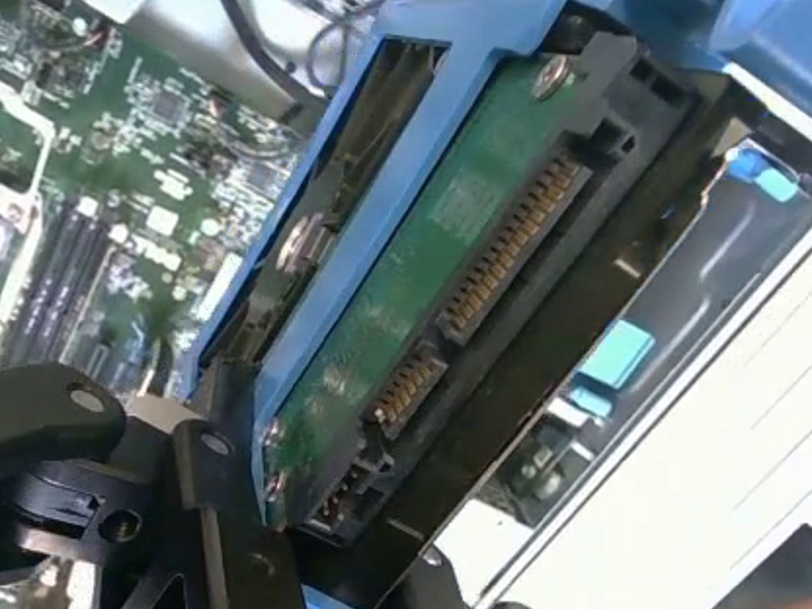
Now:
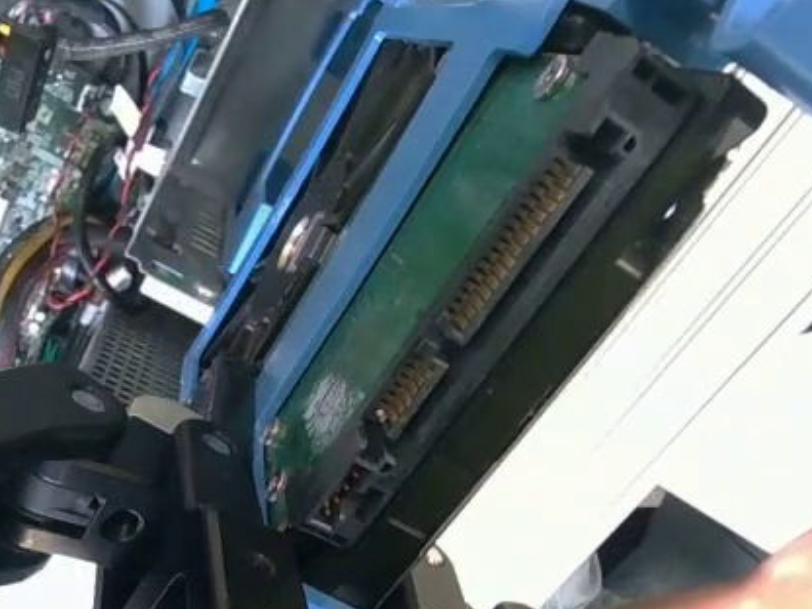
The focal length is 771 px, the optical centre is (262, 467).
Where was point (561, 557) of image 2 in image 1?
[717, 580]
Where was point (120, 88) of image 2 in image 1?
hidden
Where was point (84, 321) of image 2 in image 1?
hidden
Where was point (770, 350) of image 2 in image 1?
out of view
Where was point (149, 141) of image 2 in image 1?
hidden
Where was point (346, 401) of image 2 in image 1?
moved
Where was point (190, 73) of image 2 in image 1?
hidden
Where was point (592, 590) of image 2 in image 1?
hidden
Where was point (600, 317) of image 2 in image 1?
on the gripper
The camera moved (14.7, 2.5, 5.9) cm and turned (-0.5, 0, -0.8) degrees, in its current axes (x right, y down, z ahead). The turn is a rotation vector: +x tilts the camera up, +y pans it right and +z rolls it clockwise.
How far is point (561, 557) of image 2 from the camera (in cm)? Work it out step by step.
Same point in image 1: (717, 580)
Lens distortion: small
Corrected for the turn = (717, 580) rotated by (0.5, 0, 0.8) degrees = (715, 579)
Parallax in x = 715 - 561 = 154 px
Pixels from centre = 715 - 262 = 453 px
Depth = (focal length * move right - pixels from centre * move ahead) / parallax = (771 * 14.7 - 453 * 5.9) / 154 = (11333.7 - 2672.7) / 154 = 8661 / 154 = 56.2 cm
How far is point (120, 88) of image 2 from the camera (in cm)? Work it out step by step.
Same point in image 1: hidden, so can't triangulate
Depth ≈ 32.0 cm
